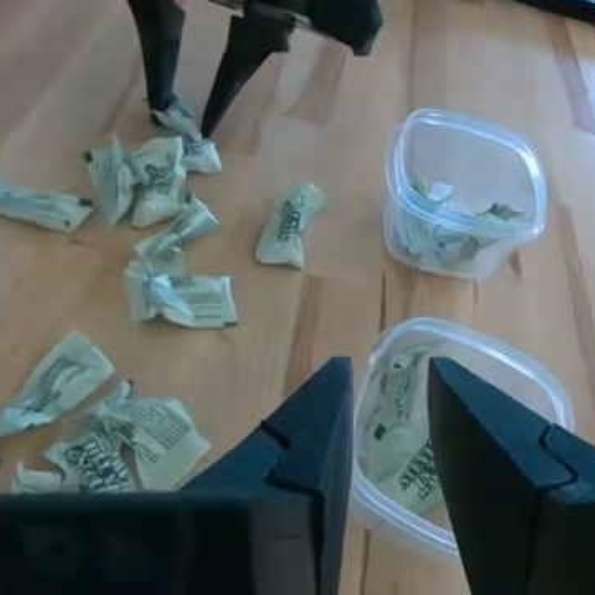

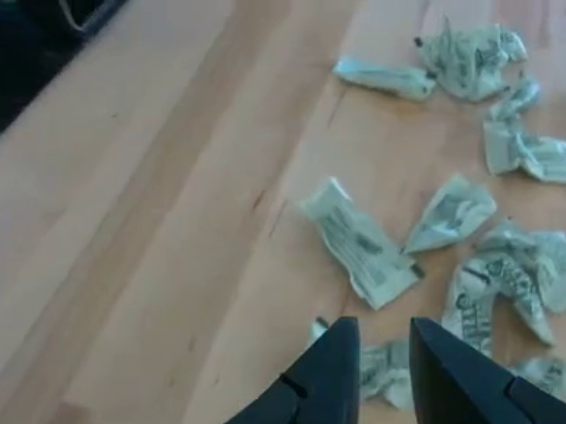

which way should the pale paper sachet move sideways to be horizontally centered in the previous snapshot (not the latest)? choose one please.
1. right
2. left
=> 1
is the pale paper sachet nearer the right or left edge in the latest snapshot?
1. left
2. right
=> 2
